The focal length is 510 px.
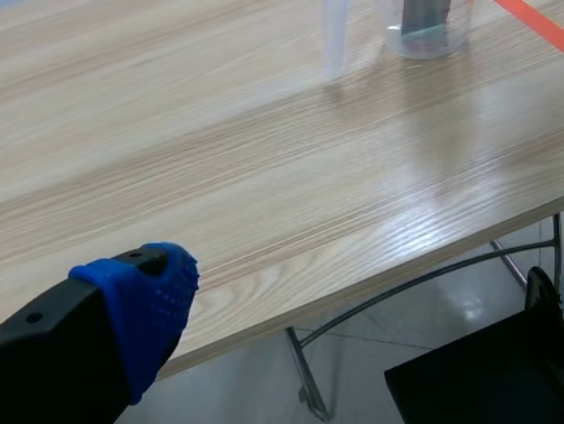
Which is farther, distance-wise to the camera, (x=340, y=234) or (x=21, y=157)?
(x=21, y=157)

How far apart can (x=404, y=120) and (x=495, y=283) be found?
0.814 meters

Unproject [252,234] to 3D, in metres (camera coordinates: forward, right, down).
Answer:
(0.353, -0.020, 0.015)

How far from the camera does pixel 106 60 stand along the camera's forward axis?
558 millimetres

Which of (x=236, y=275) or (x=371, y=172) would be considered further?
(x=371, y=172)

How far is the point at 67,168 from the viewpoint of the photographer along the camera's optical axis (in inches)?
17.70

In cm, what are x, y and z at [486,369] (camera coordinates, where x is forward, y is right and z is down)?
(47.2, 19.8, 15.3)

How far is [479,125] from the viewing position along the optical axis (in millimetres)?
369

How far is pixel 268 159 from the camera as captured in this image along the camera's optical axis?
1.307 ft

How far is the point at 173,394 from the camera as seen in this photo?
3.643 feet

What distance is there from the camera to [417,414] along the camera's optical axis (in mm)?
471

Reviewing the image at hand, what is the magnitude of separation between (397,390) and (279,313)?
0.246m

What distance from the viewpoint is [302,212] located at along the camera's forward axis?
355 millimetres

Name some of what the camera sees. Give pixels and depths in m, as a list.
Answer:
- tabletop (179, 157): 0.426 m

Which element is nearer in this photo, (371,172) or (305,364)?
(371,172)

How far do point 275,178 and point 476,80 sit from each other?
180mm

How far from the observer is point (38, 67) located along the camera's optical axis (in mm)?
581

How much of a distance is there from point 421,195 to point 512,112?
10.4 centimetres
